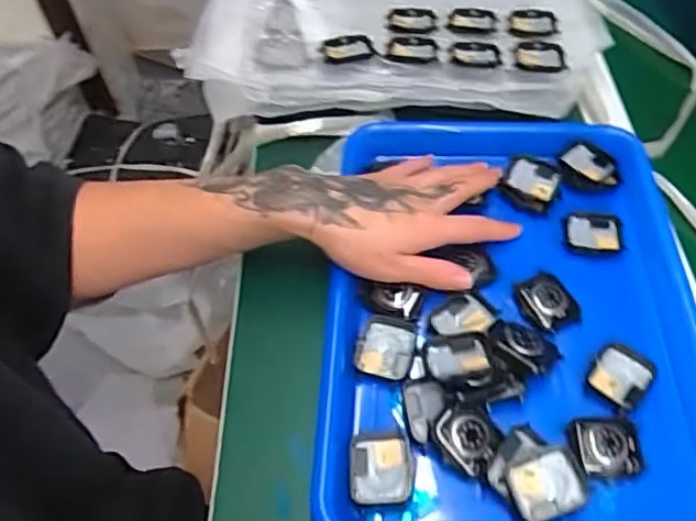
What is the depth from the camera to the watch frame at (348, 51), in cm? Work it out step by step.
Edges: (321, 52), (373, 44)
Real span parallel to the image plane ≈ 4.6 cm
Span in the image = √((373 - 321)² + (52 - 44)²) = 53 px
Focal length ≈ 630 px
Distance = focal length · real span / span in the image = 630 · 4.6 / 53 = 54.7 cm
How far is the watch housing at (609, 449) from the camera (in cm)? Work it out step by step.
Edges: (571, 446), (640, 446)
Real span parallel to the image plane ≈ 4.2 cm
Span in the image = 640 - 571 = 69 px
Distance = focal length · real span / span in the image = 630 · 4.2 / 69 = 38.3 cm
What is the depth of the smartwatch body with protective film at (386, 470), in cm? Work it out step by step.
Edges: (382, 435), (382, 505)
Real span parallel to the image plane ≈ 4.2 cm
Span in the image = 505 - 435 = 70 px
Distance = focal length · real span / span in the image = 630 · 4.2 / 70 = 37.8 cm
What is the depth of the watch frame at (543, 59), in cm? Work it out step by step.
Edges: (514, 55), (565, 58)
Real span parallel to the image plane ≈ 4.6 cm
Span in the image = √((565 - 514)² + (58 - 55)²) = 51 px
Distance = focal length · real span / span in the image = 630 · 4.6 / 51 = 56.8 cm
